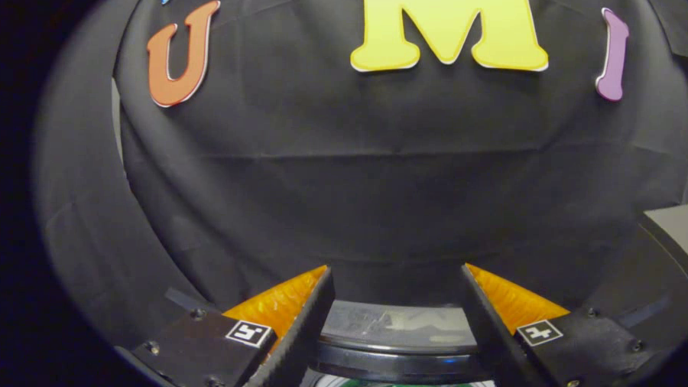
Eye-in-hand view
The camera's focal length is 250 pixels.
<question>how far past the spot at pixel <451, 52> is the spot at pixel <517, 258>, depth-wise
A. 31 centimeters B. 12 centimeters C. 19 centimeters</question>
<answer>B. 12 centimeters</answer>
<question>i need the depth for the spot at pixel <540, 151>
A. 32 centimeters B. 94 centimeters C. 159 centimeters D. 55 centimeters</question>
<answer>A. 32 centimeters</answer>
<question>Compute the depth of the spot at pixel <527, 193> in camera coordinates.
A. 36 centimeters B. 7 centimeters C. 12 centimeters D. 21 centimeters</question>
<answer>A. 36 centimeters</answer>
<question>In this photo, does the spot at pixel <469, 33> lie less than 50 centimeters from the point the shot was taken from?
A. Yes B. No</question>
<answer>A. Yes</answer>
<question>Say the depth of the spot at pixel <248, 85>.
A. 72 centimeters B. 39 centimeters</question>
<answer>B. 39 centimeters</answer>
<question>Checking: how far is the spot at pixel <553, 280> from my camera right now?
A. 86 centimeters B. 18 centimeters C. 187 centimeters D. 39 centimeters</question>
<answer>D. 39 centimeters</answer>
